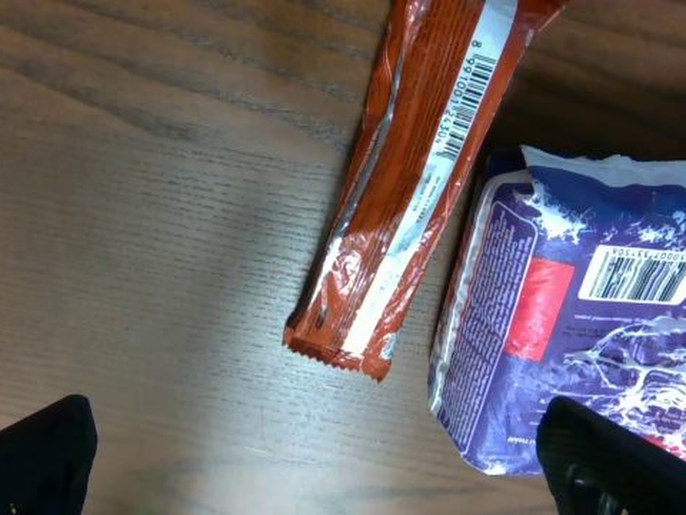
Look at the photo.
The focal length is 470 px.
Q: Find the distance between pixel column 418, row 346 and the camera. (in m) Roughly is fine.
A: About 0.23 meters.
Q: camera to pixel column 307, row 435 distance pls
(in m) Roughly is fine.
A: About 0.26 meters.
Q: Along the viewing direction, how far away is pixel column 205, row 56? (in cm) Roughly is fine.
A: About 17 centimeters.
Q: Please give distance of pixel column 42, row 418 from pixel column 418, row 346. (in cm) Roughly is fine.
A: About 18 centimeters.
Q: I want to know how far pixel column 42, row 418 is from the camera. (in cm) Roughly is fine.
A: About 8 centimeters.
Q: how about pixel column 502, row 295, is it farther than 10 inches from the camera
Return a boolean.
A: False
